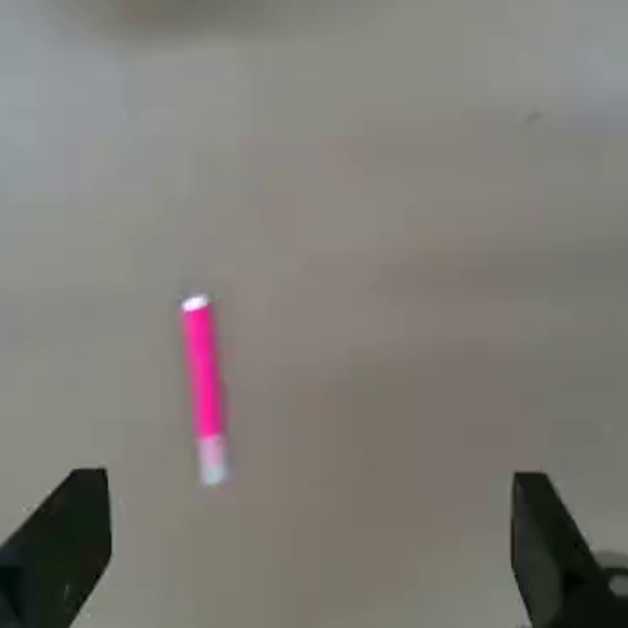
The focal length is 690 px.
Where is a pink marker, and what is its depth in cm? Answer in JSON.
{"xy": [202, 388], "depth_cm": 46.5}
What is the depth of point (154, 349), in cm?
46.3
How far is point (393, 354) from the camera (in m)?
0.47
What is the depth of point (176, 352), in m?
0.46
